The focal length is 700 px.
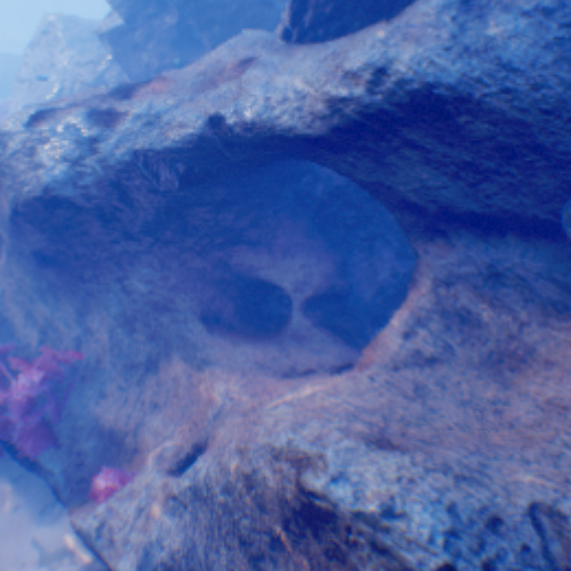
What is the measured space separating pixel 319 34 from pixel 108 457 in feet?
15.9

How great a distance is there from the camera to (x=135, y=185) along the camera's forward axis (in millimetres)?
7193

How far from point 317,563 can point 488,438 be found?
1453 millimetres

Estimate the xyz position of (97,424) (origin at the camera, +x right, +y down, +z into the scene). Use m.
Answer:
(-1.99, 1.39, 7.54)

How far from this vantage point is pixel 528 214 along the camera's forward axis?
5.85 meters

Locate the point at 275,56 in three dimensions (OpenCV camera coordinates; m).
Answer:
(-0.11, -2.41, 7.04)

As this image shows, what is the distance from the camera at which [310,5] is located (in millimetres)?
6992

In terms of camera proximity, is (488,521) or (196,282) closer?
(488,521)

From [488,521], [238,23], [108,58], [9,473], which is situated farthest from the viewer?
[108,58]

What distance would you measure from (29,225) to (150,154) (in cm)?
179

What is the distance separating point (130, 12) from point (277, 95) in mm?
7033

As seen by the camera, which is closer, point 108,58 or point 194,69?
point 194,69

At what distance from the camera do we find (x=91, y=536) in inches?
256

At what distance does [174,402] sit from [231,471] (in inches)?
63.9

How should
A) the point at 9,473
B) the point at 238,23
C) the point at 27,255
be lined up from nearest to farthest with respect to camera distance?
the point at 9,473
the point at 27,255
the point at 238,23

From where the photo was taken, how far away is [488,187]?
5.83 meters

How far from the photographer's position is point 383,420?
18.2 feet

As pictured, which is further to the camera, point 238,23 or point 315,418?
point 238,23

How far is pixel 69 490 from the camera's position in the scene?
718 cm

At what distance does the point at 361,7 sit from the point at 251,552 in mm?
4892

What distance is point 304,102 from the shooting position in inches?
239

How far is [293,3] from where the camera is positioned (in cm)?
715

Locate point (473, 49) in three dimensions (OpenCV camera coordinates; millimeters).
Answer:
(1406, -1809, 5248)
